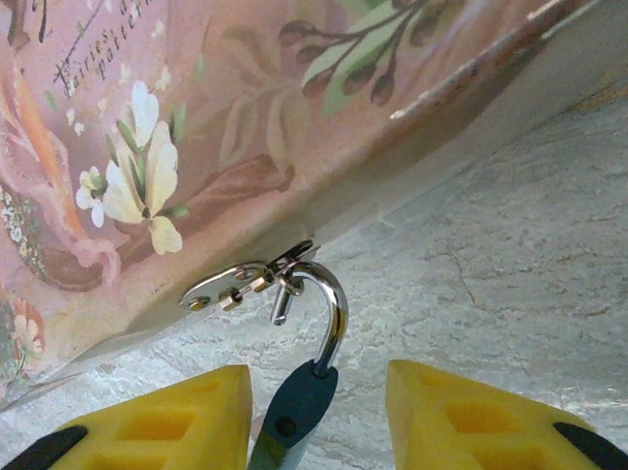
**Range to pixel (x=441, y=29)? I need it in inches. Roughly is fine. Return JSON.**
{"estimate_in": 2}

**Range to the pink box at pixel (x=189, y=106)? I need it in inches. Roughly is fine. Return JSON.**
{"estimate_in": 3}

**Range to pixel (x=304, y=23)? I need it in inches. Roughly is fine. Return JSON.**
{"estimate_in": 2}

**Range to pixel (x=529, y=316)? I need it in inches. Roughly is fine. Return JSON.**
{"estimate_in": 5}

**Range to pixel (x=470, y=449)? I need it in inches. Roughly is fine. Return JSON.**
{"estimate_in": 2}

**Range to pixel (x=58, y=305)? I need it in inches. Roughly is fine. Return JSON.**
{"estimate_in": 4}

